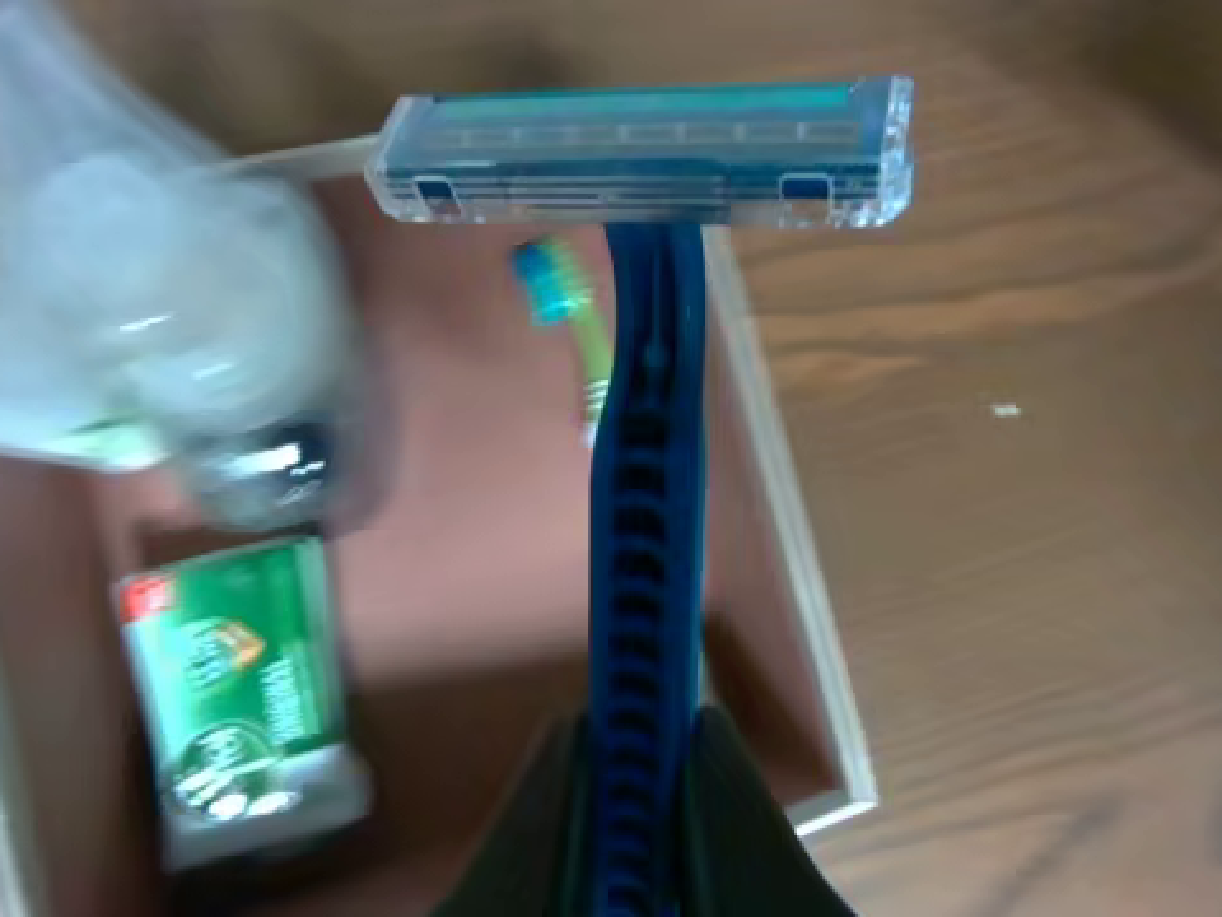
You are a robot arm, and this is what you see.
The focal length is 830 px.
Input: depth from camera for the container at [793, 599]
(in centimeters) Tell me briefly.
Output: The container at [793, 599] has a depth from the camera of 21.4 centimeters.
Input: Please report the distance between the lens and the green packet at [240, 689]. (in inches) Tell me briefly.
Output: The green packet at [240, 689] sits 9.3 inches from the camera.
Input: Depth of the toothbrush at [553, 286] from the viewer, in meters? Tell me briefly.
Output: Looking through the camera, the toothbrush at [553, 286] is about 0.287 meters away.
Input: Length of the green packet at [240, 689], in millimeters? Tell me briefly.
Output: Judging from the image, the green packet at [240, 689] is about 90 millimeters long.
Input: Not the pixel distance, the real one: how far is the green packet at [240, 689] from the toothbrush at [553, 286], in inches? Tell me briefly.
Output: The estimated distance from the toothbrush at [553, 286] to the green packet at [240, 689] is 6.3 inches.
